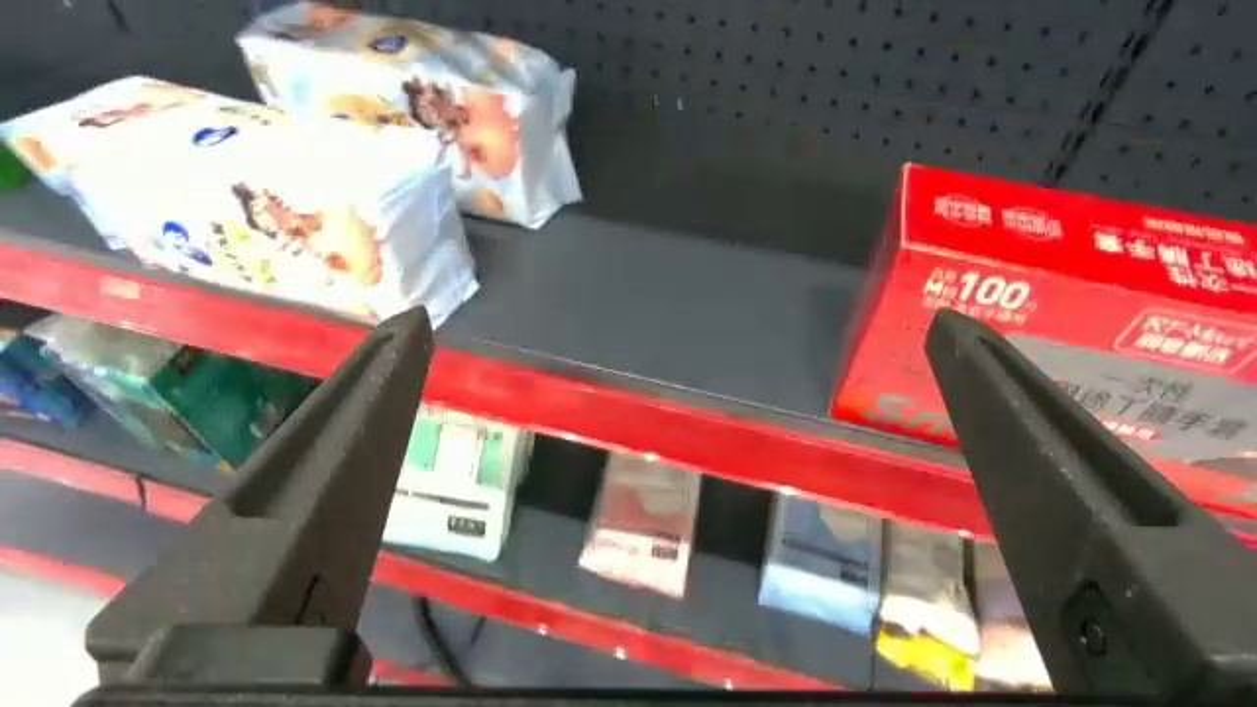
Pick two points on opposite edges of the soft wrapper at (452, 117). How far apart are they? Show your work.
Actual size ~ 21.2 cm
Edges: (251, 71), (566, 144)
Size in pixels = sqrt((566 - 251)**2 + (144 - 71)**2) = 323 px
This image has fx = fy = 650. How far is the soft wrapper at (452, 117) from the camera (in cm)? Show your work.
Distance = focal length * actual size / size in pixels = 650 * 21.2 / 323 = 42.7 cm
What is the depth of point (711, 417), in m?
0.348
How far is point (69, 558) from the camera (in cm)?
104.1
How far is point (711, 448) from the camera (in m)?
0.356
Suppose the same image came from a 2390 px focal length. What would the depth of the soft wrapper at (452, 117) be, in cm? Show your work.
Distance = focal length * actual size / size in pixels = 2390 * 21.2 / 323 = 156.9 cm
